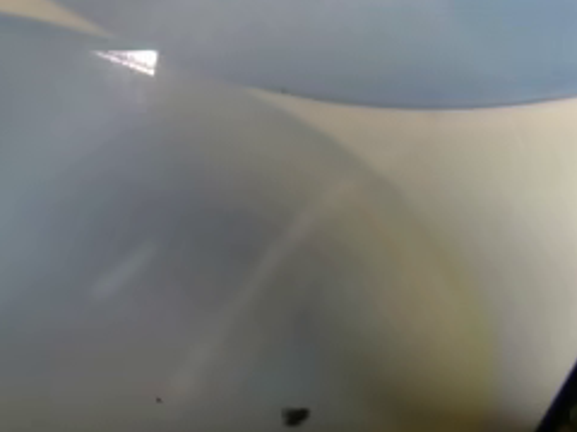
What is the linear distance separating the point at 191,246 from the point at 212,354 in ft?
0.044

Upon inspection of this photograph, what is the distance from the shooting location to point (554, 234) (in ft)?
0.215

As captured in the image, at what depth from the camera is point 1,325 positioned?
6.8 centimetres

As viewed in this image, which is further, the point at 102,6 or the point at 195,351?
the point at 195,351

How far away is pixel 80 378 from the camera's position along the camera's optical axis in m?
0.073

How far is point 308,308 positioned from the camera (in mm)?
69

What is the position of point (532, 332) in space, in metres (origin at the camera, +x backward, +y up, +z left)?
(-0.073, -0.010, -0.022)

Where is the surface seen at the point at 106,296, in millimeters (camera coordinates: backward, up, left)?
(-66, -7, 16)

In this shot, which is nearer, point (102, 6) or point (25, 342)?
point (102, 6)

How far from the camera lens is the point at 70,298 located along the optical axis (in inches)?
2.61

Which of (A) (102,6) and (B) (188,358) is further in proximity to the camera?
(B) (188,358)

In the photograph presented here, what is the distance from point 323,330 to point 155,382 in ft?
0.056

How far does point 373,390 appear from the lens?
3.03 inches

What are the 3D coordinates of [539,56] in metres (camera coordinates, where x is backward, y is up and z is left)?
(-0.054, 0.011, -0.017)

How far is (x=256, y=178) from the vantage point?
0.195 ft

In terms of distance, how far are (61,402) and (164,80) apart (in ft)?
0.124

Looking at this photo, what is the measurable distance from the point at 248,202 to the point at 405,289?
0.016 metres

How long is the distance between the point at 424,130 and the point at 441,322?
0.021 metres

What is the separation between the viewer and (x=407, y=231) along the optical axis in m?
0.064

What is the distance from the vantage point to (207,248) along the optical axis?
0.208 ft
